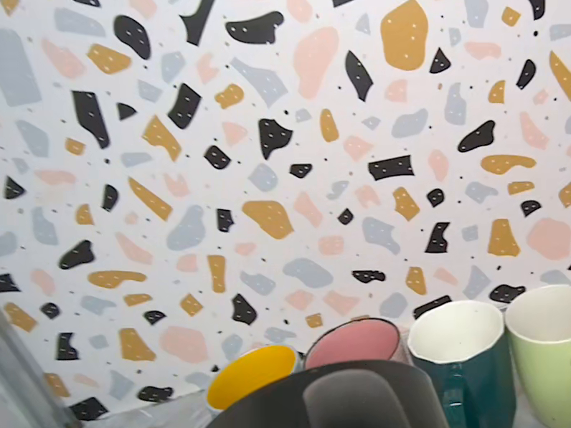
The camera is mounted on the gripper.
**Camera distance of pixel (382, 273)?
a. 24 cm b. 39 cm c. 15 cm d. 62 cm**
d.

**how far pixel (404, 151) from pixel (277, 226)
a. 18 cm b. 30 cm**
a.

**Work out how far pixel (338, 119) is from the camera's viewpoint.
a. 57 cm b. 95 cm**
a.

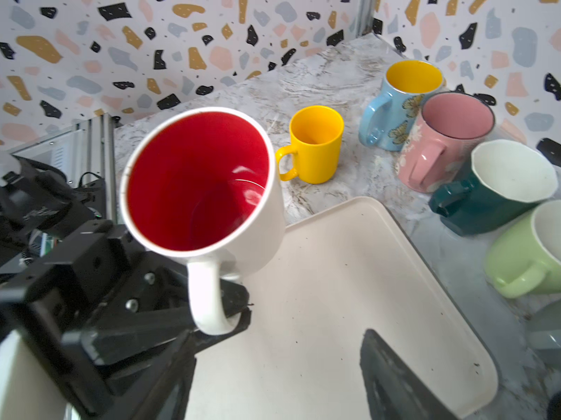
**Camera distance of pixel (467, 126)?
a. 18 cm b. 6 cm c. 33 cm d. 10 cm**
c.

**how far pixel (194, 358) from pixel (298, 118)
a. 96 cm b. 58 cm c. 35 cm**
c.

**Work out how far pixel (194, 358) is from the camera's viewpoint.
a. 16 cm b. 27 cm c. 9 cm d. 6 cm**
c.

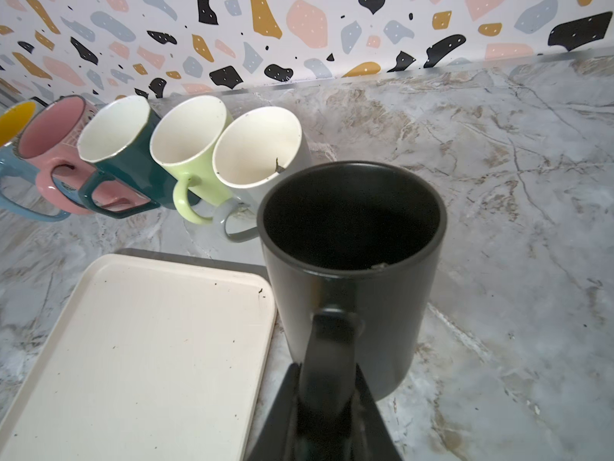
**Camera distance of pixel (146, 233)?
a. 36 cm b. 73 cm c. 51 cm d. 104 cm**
a.

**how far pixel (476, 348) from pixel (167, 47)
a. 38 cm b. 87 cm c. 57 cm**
c.

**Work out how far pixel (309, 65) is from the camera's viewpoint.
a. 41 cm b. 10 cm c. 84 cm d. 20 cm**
a.

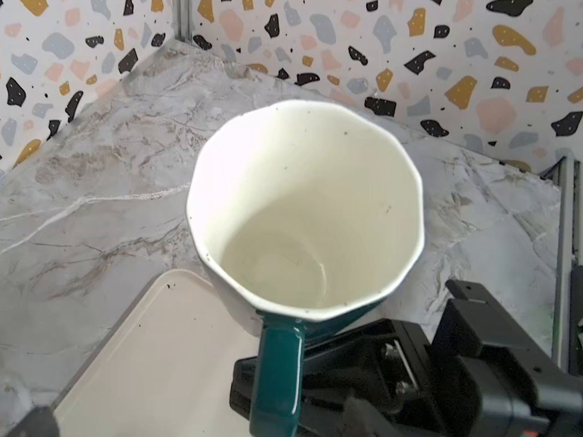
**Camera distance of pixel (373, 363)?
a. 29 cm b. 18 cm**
b.

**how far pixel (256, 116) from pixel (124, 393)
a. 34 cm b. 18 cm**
a.

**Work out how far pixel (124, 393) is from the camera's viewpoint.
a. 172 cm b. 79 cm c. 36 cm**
c.

